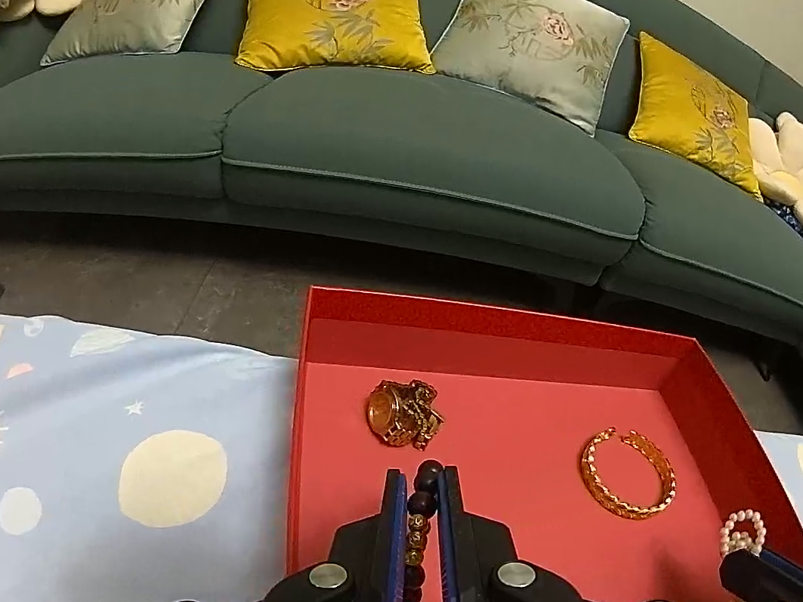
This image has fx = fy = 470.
Query: Judging by the image, how wide do you think the gold watch is, in cm? Roughly is fine. Number only.
Result: 4
Query: How far off is the green sofa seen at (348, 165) from whoever took this picture, in cm? Roughly is fine. Number only.
Result: 63
Query: Tell me the distance between the gold watch seen at (406, 414) and the red tray seen at (499, 331). I need it in cm. Roughly is fine. Number only.
Result: 7
